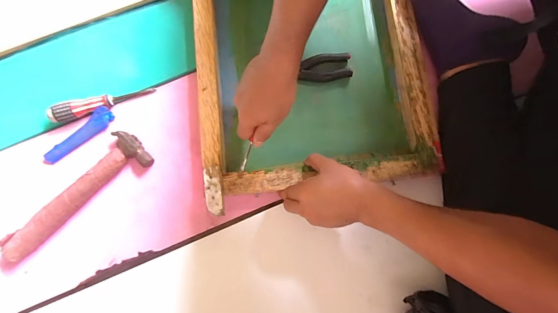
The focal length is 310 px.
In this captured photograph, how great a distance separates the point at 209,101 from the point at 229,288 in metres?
0.309

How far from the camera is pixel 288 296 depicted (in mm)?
485

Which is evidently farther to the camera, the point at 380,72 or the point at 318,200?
the point at 380,72

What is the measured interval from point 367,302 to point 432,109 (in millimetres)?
323

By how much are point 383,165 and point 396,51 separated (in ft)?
0.679

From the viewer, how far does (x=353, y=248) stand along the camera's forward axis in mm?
493

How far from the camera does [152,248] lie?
0.499 m

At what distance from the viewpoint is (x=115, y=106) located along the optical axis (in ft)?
1.763

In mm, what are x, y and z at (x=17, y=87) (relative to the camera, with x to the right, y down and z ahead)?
(-463, -122, 546)

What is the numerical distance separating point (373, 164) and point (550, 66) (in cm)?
27.9

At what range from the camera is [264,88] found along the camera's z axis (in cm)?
39.9

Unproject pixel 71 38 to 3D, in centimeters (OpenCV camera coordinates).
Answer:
(-38.2, -21.8, 56.7)

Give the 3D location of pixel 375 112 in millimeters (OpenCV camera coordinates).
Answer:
(168, -77, 537)

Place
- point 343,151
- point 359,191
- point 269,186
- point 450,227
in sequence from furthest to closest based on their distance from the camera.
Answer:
point 343,151, point 269,186, point 359,191, point 450,227

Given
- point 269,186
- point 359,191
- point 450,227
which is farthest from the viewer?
point 269,186

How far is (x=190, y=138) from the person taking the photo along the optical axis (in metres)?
0.532

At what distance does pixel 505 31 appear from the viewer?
45.2cm

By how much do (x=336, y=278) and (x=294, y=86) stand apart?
12.13 inches

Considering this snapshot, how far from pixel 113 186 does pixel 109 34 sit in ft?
0.937

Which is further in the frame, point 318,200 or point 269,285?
point 269,285

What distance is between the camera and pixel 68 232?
1.654ft

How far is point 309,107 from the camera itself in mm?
540
